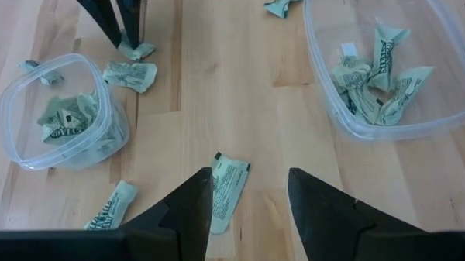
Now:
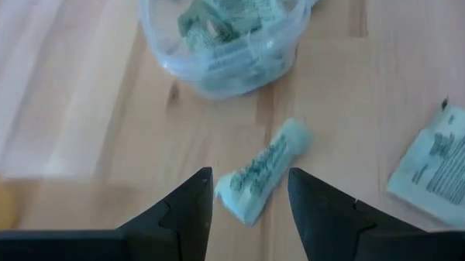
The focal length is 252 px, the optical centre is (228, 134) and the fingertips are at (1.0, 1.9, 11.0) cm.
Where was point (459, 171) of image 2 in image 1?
[222, 198]
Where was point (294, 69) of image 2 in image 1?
[135, 137]
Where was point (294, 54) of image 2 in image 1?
[129, 129]
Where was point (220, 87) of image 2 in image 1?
[82, 160]
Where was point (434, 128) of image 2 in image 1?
[212, 173]
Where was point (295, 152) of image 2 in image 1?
[127, 201]
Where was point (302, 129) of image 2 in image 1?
[129, 187]
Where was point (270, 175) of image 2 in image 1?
[111, 221]
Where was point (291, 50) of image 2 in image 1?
[123, 128]
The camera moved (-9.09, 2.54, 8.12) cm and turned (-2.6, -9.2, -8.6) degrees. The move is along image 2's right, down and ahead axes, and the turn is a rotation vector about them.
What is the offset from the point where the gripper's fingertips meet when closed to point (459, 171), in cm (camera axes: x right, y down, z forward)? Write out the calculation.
In image 1: (222, 198)
Lens distortion: small
Corrected for the turn = (222, 198) rotated by (2.6, 9.2, 8.6) degrees = (254, 188)
Parallax in x = 254 − 459 = -205 px
Pixels from centre = 254 − 228 = 26 px
Depth = (focal length × move right − pixels from centre × move ahead) ÷ parallax = (252 × (-9.09) − 26 × 8.12) ÷ (-205) = (-2290.68 − 211.12) ÷ (-205) = -2501.8 ÷ (-205) = 12.2 cm
Right of the camera = (x − centre x) × depth ÷ focal length = (459 − 228) × 12.2 ÷ 252 = 11.2 cm
Down from the camera = (y − centre y) × depth ÷ focal length = (171 − 134) × 12.2 ÷ 252 = 1.8 cm
Offset = (right, down, depth) − fingertips = (11.2, 1.8, 12.2) − (1.0, 1.9, 11.0) = (10.2, -0.1, 1.2) cm
Between the fingers? no
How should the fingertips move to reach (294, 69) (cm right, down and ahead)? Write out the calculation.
In image 1: (135, 137)
Lens distortion: small
Corrected for the turn = (135, 137) rotated by (2.6, 9.2, 8.6) degrees = (180, 115)
Parallax in x = 180 − 294 = -114 px
Pixels from centre = 180 − 228 = -48 px
Depth = (focal length × move right − pixels from centre × move ahead) ÷ parallax = (252 × (-9.09) − (-48) × 8.12) ÷ (-114) = (-2290.68 − (-389.76)) ÷ (-114) = -1900.92 ÷ (-114) = 16.7 cm
Right of the camera = (x − centre x) × depth ÷ focal length = (294 − 228) × 16.7 ÷ 252 = 4.4 cm
Down from the camera = (y − centre y) × depth ÷ focal length = (69 − 134) × 16.7 ÷ 252 = -4.3 cm
Offset = (right, down, depth) − fingertips = (4.4, -4.3, 16.7) − (1.0, 1.9, 11.0) = (3.4, -6.2, 5.7) cm
Between the fingers? no
